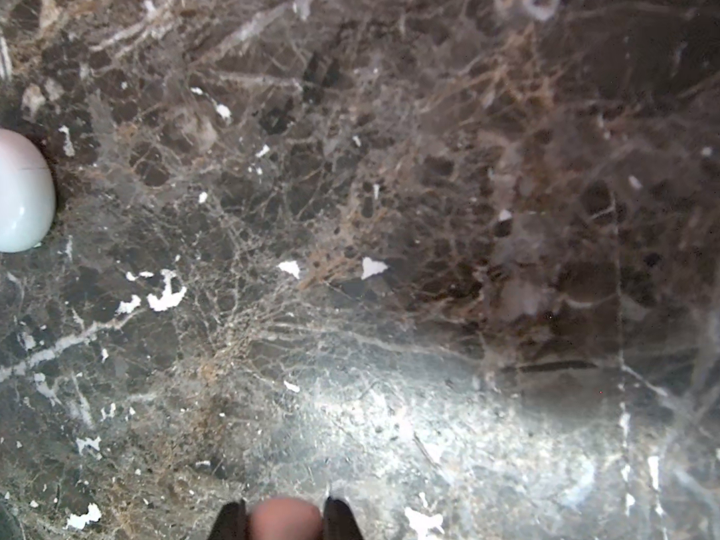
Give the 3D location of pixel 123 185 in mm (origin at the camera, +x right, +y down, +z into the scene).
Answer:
(-95, -31, 164)

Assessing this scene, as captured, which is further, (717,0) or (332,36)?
(332,36)

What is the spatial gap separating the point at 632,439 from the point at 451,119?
90 millimetres

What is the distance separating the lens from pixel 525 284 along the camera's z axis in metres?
0.129

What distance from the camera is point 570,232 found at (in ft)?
0.405

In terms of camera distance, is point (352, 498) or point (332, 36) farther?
point (352, 498)

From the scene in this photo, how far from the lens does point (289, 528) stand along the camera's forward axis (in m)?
0.086

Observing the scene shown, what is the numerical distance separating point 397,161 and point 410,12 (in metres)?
0.037

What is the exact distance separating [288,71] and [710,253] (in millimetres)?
115

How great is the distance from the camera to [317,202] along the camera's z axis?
14.2cm

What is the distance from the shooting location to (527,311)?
13.0 cm

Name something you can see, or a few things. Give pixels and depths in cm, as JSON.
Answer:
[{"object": "white round case", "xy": [4, 189], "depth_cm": 16.0}]

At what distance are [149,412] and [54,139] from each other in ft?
0.389

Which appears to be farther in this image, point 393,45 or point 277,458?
point 277,458

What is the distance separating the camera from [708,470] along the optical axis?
125 mm

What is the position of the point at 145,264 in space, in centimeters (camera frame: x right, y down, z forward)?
(-8.7, -0.2, 16.8)

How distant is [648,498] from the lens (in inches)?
5.11

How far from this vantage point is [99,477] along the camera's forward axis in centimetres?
20.1
